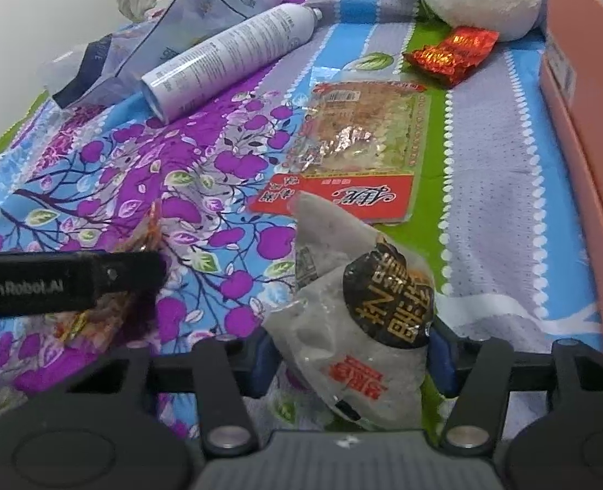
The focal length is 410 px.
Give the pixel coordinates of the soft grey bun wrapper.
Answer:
(360, 317)

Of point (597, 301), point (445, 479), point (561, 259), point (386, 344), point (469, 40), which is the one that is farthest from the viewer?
point (469, 40)

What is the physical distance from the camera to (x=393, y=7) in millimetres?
421

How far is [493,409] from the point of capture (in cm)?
6.2

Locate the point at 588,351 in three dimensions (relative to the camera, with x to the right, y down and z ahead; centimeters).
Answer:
(6.3, 2.5, 7.2)

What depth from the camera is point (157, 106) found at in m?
0.381

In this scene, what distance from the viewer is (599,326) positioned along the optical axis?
15.5 cm

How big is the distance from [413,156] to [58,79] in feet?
1.426

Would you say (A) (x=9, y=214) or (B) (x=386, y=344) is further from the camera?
(A) (x=9, y=214)

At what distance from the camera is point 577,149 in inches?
7.62

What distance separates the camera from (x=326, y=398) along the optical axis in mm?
122

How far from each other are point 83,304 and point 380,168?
0.205 metres

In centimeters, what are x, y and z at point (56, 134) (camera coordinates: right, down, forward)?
(-31.5, -13.2, 43.2)

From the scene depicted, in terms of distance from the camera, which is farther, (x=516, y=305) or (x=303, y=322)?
(x=516, y=305)

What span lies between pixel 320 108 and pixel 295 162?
0.067 m

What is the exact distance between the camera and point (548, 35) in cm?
24.4

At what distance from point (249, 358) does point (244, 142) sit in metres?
0.254

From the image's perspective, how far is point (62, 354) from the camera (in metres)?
0.220
